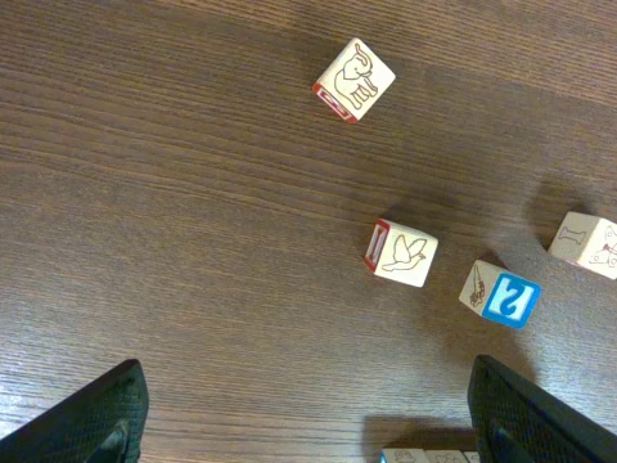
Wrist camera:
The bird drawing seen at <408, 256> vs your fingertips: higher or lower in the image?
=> Higher
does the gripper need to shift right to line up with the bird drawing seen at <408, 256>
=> Yep
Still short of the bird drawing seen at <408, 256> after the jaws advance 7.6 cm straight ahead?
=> Yep
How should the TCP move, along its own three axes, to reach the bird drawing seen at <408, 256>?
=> 5.6 cm right, 4.5 cm down, 13.7 cm forward
